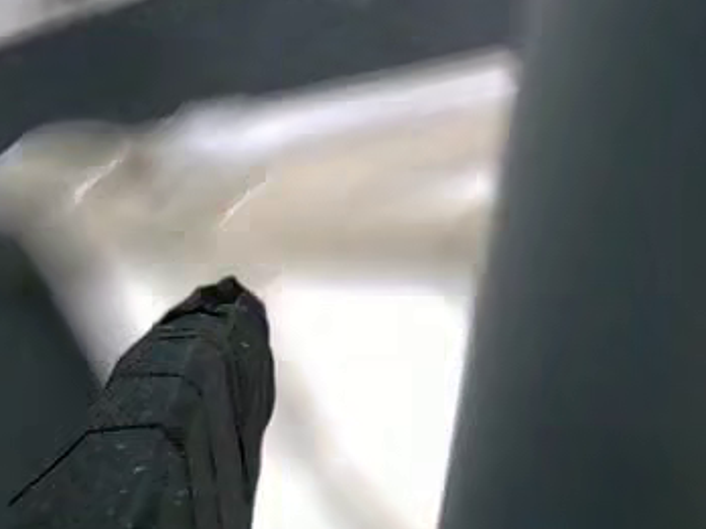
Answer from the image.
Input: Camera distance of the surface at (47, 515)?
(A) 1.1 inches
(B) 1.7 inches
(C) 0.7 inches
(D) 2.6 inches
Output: (D)
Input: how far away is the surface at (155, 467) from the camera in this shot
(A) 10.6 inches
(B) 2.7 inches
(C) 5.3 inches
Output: (B)
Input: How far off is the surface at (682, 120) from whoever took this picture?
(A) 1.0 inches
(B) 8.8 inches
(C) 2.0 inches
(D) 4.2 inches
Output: (C)
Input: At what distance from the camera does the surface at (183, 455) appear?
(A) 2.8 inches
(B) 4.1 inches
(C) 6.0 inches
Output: (A)
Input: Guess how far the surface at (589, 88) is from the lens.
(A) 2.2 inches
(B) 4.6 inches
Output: (A)
